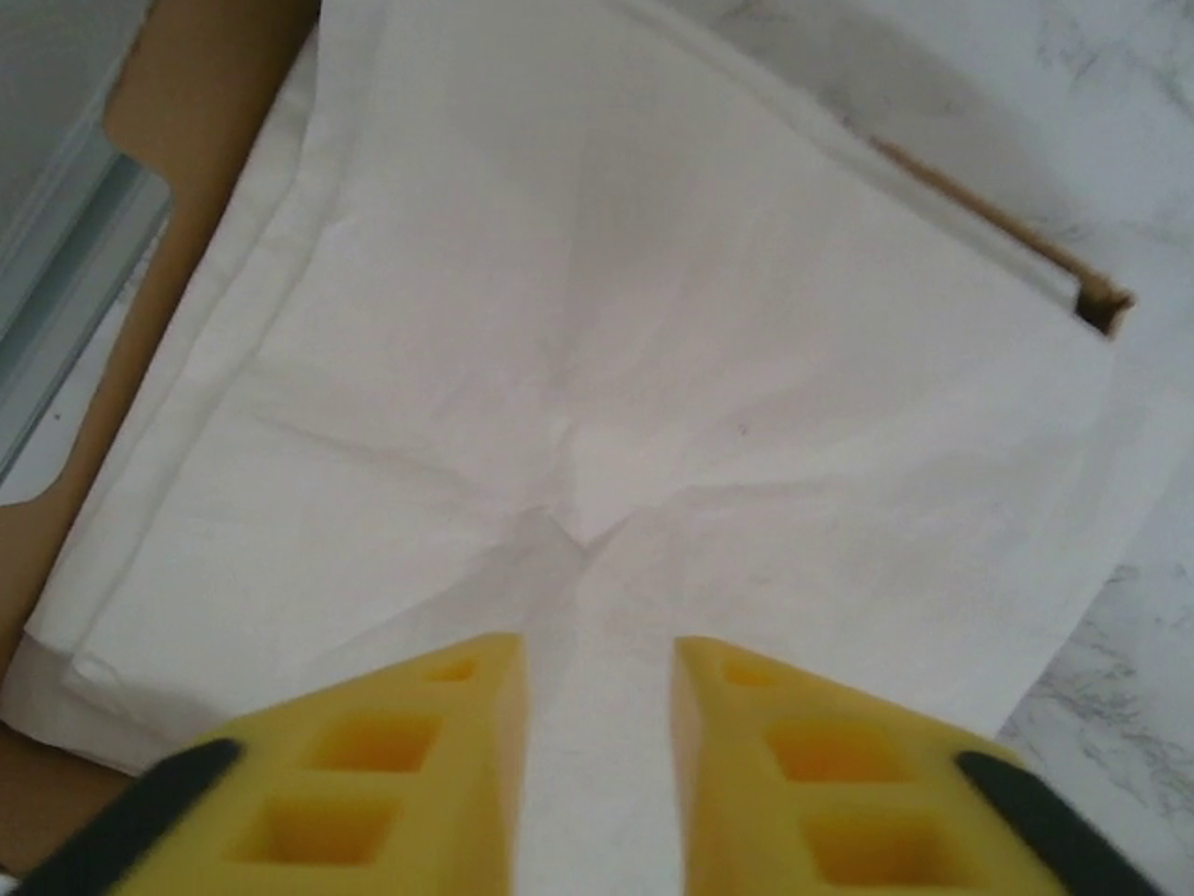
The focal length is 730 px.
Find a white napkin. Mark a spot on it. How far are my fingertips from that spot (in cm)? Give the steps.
Where the fingertips would meet: at (601, 672), depth ≈ 9.5 cm
White napkin: at (616, 378), depth ≈ 18.3 cm
Forward = object depth - fingertip depth = 18.3 - 9.5 = 8.8 cm
Right of the fingertips ≈ 0.5 cm
Down from the fingertips ≈ -4.6 cm
Total distance = sqrt(forward^2 + right^2 + down^2) = sqrt(8.8^2 + 0.5^2 + (-4.6)^2) = 9.9 cm
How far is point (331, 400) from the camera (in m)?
0.177
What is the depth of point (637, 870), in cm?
17.4
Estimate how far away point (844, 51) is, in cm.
20.6
